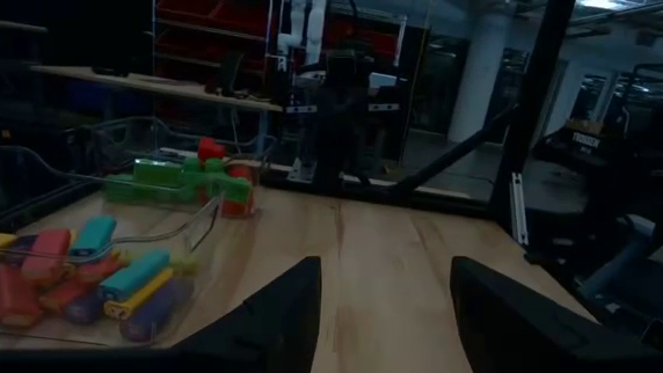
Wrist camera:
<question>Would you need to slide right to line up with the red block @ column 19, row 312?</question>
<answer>No.</answer>
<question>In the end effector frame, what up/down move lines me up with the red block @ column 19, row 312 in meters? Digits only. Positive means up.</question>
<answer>-0.125</answer>
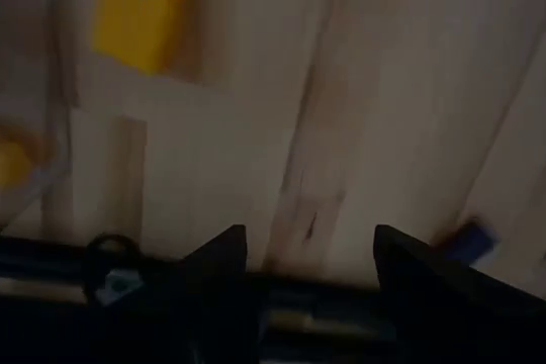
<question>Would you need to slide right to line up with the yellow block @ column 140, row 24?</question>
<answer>No.</answer>
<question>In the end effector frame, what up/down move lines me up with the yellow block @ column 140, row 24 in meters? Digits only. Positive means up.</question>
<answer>0.075</answer>
